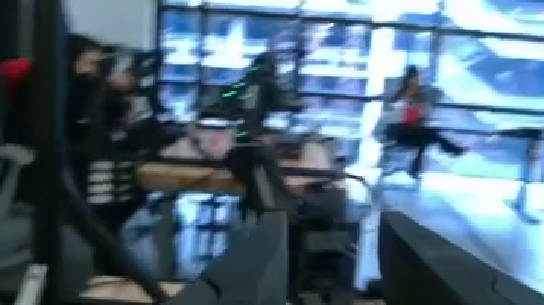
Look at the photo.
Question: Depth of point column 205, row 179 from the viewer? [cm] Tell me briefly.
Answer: Looks like 175 centimetres.

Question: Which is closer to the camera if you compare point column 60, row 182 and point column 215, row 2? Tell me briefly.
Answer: Closer: point column 60, row 182

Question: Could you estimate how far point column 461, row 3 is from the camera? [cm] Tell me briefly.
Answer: 412 centimetres.

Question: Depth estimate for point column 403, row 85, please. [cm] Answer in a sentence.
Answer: It's roughly 417 centimetres from the lens.

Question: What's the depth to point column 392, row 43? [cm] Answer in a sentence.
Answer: It's 416 centimetres away.

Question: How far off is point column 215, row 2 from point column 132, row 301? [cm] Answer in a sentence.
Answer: I'd say 360 centimetres.

